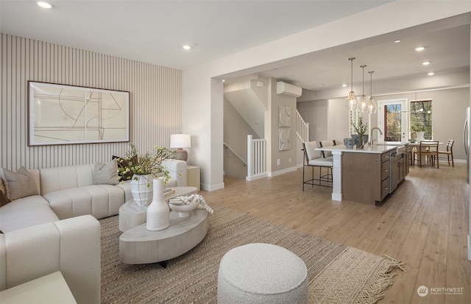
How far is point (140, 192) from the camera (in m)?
2.668
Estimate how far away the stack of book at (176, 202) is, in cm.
253.5
